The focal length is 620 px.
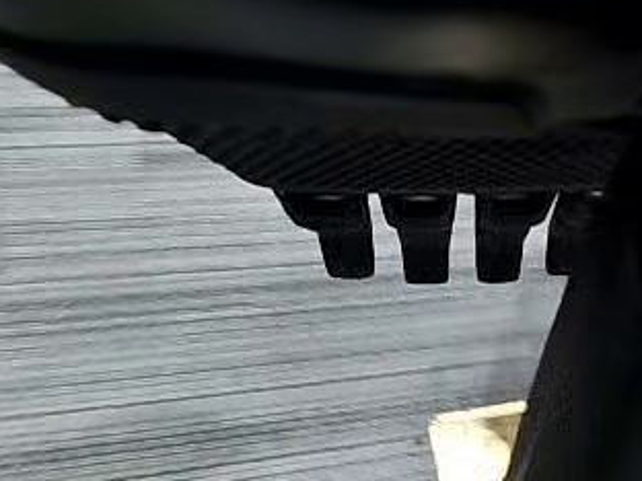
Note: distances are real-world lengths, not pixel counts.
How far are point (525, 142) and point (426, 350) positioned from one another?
0.550 m

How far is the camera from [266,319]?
0.617 meters

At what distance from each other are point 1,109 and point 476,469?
0.558m

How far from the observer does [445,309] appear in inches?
24.34

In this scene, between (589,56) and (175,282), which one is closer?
(589,56)

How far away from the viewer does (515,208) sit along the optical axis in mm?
122

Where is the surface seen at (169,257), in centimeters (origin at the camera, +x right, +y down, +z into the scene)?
(-13.5, 2.0, 64.1)

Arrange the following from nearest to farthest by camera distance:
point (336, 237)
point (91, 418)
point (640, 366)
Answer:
point (640, 366)
point (336, 237)
point (91, 418)

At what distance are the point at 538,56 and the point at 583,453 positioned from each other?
0.033 m

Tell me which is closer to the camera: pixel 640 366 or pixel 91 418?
pixel 640 366

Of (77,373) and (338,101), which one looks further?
(77,373)

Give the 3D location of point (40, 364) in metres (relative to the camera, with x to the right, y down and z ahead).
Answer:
(-0.238, 0.112, 0.606)

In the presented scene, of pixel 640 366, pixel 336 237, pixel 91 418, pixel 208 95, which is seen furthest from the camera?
pixel 91 418

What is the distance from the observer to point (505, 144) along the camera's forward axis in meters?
0.071

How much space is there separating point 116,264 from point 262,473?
23.5cm

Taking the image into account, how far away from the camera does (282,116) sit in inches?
2.61

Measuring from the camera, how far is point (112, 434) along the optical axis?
22.85 inches

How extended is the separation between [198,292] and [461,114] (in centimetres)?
58.6

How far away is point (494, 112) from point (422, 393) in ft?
1.829

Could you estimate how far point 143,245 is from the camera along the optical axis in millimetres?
646

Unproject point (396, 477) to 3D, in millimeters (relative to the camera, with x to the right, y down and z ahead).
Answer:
(66, 219, 556)

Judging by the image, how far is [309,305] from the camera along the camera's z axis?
2.037ft

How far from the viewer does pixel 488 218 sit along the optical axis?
5.27 inches
